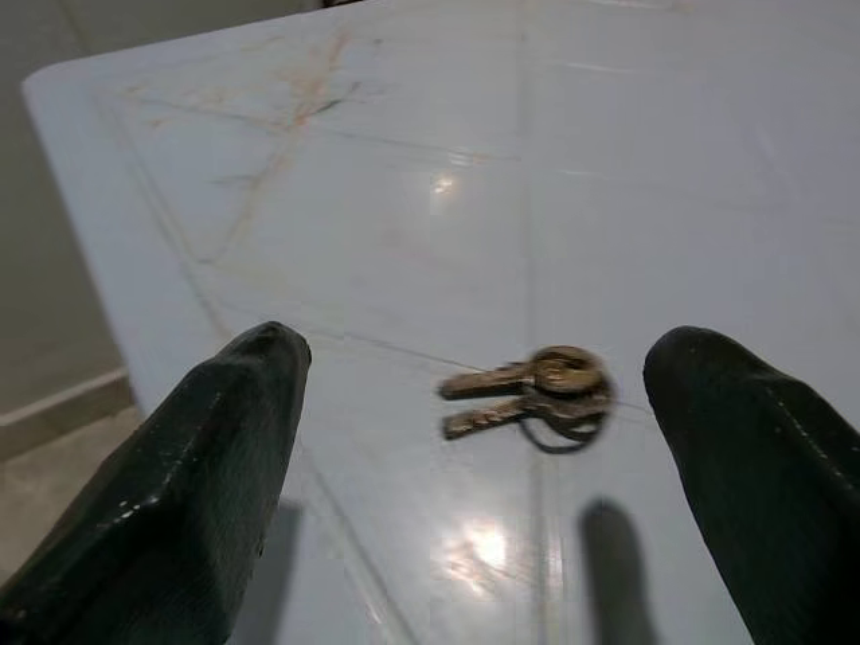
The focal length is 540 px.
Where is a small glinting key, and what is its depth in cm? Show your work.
Location: (562, 386)
Endpoints: (440, 392), (610, 392)
Apparent size = 610 − 440 = 170 px
Real size ≈ 4.8 cm
Distance = focal length × real size / apparent size = 540 × 4.8 / 170 = 15.2 cm
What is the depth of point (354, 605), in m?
0.118
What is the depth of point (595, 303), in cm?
18.2
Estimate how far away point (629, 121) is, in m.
0.269
